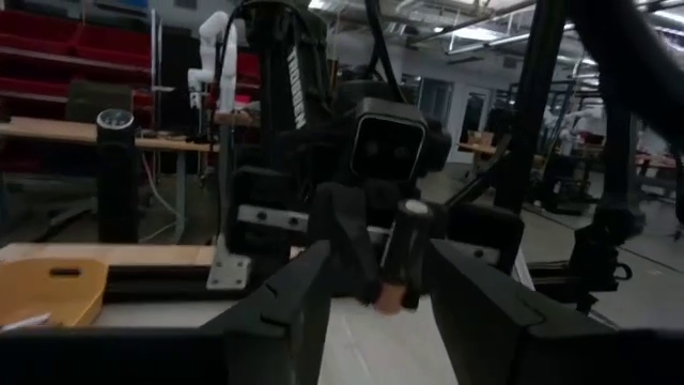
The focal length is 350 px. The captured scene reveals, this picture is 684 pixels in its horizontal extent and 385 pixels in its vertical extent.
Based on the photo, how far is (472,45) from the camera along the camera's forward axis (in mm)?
5376

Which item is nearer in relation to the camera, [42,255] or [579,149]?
[42,255]

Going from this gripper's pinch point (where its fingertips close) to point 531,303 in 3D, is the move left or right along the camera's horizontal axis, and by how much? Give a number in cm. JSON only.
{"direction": "right", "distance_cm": 2.5}

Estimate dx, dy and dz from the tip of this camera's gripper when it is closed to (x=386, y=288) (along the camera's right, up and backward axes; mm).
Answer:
(8, -20, -37)

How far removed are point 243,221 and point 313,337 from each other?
0.153 metres

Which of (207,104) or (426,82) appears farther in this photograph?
(426,82)

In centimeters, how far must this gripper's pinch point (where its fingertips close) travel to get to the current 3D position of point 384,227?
11.9

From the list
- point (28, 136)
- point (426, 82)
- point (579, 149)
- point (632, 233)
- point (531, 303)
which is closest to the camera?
point (531, 303)

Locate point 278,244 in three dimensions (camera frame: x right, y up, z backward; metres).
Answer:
(-0.044, -0.033, -0.233)

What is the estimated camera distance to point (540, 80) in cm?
48.8

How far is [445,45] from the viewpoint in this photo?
5395mm

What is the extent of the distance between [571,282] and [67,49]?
3815 mm

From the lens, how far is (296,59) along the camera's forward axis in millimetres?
382

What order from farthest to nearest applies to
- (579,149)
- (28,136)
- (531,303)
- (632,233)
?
1. (579,149)
2. (28,136)
3. (632,233)
4. (531,303)

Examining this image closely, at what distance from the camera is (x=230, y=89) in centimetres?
231.1

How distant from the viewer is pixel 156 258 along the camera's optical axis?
0.537 meters

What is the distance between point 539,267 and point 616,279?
0.144 meters

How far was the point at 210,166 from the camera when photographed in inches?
131.10

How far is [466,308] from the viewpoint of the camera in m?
0.077

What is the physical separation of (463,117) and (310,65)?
5615mm

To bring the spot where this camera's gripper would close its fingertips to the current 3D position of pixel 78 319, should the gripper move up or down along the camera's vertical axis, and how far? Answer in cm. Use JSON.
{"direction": "down", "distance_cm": 10.4}

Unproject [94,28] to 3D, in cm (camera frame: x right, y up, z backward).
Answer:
(-217.3, 145.6, -297.9)

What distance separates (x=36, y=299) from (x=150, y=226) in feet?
8.265

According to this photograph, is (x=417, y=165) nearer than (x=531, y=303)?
No

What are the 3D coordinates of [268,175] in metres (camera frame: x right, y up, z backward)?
(-0.048, 0.013, -0.220)

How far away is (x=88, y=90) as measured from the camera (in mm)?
2794

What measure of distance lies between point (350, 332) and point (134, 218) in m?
1.266
